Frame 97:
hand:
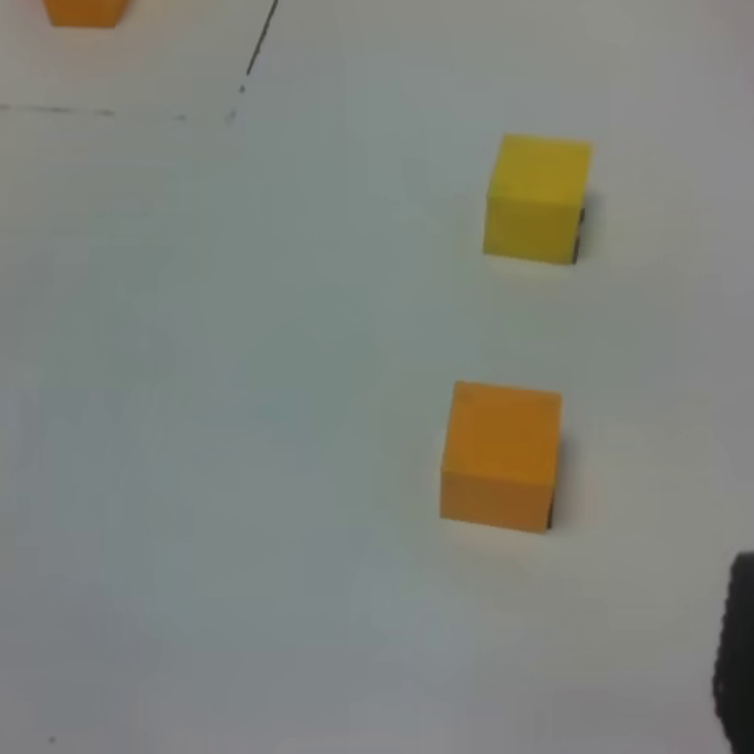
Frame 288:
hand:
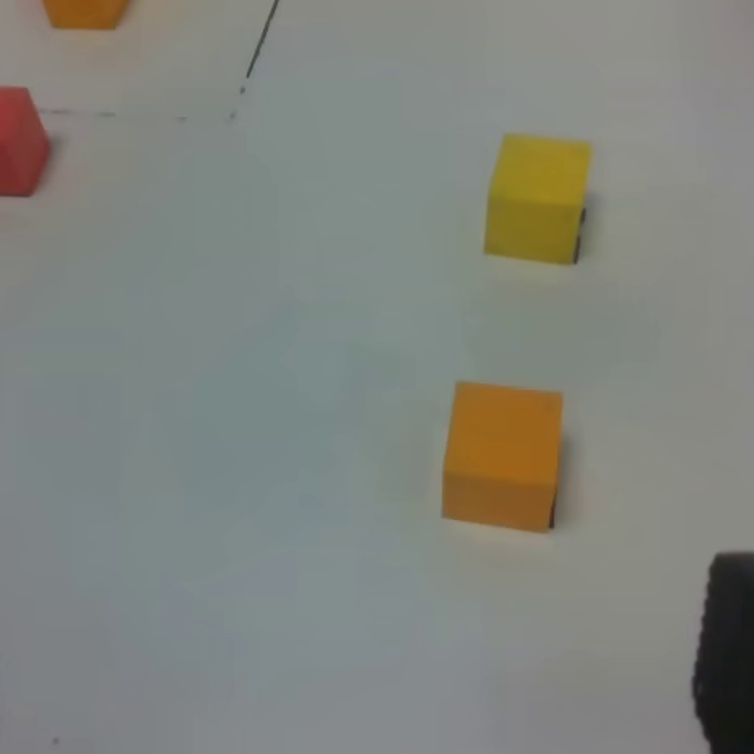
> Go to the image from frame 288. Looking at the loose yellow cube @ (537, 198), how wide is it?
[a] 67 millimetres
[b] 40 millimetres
b
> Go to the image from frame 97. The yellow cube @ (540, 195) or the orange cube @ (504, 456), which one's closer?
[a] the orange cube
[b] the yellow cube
a
